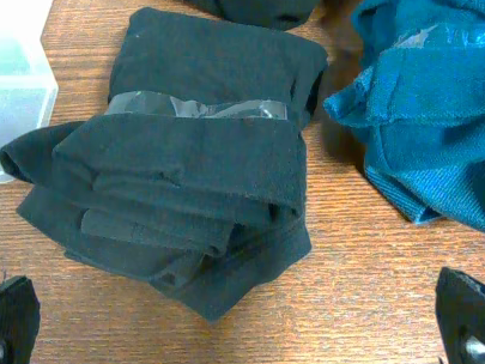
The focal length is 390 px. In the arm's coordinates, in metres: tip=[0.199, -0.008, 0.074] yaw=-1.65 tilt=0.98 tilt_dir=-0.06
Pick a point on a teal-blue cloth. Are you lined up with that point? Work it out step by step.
Teal-blue cloth: at (472, 104)
Going straight down, the gripper lands at: (224, 339)
Error right in the image ≈ 0.101 m
Error up in the image ≈ 0.079 m
Image right, in the arm's axes = (cos(yaw), sin(yaw)) = (cos(-1.65), sin(-1.65)) = (-0.079, -0.997)
Image up, in the arm's axes = (-sin(yaw), cos(yaw)) = (0.997, -0.079)
Move = error right × image right + error up × image up = 0.101 × (-0.079, -0.997) + 0.079 × (0.997, -0.079) = (0.071, -0.107) m
New position = tip + move = (0.199, -0.008) + (0.071, -0.107) = (0.270, -0.115) m
Distance to move = √(0.071² + (-0.107)²) = 0.128 m
Lined up (within 0.02 m)? 0.128 ≥ 0.02, so no
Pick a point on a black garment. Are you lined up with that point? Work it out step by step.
Black garment: at (167, 198)
Going straight down, the gripper lands at: (224, 339)
Error right in the image ≈ -0.023 m
Error up in the image ≈ 0.049 m
Image right, in the arm's axes = (cos(yaw), sin(yaw)) = (cos(-1.65), sin(-1.65)) = (-0.079, -0.997)
Image up, in the arm's axes = (-sin(yaw), cos(yaw)) = (0.997, -0.079)
Move = error right × image right + error up × image up = -0.023 × (-0.079, -0.997) + 0.049 × (0.997, -0.079) = (0.051, 0.019) m
New position = tip + move = (0.199, -0.008) + (0.051, 0.019) = (0.250, 0.011) m
Distance to move = √(0.051² + 0.019²) = 0.054 m
Lined up (within 0.02 m)? 0.054 ≥ 0.02, so no
